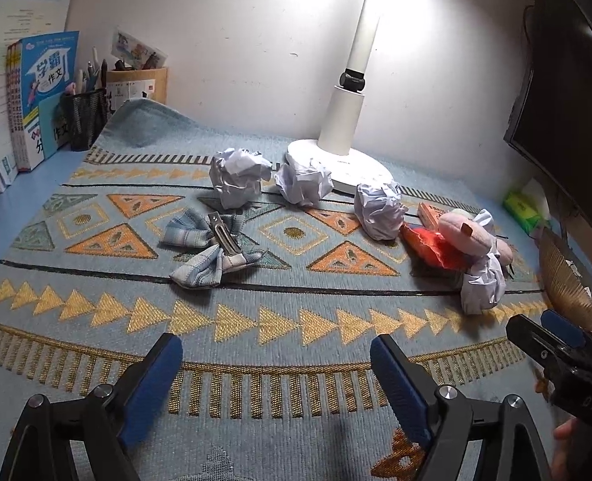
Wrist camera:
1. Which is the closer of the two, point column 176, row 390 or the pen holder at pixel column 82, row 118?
Point column 176, row 390
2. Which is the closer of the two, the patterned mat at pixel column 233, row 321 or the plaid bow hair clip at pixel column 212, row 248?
The patterned mat
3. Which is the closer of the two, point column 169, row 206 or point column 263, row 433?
Point column 263, row 433
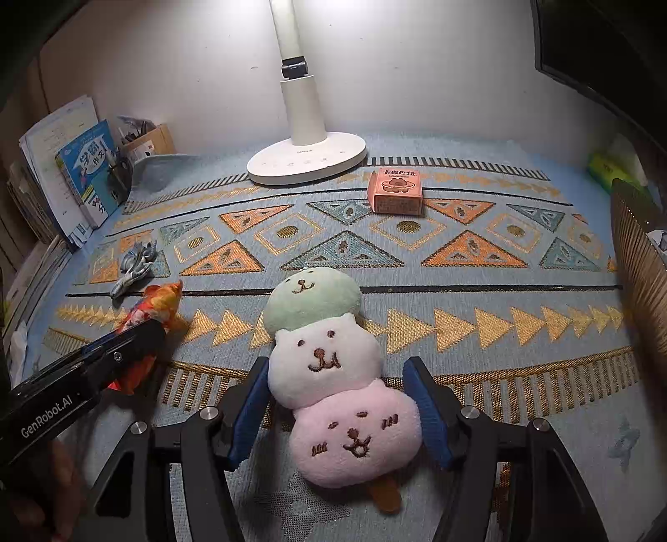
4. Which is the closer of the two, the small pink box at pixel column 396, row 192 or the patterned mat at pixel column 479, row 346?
The patterned mat
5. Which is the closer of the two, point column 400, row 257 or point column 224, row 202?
Point column 400, row 257
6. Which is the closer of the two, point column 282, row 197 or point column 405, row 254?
Point column 405, row 254
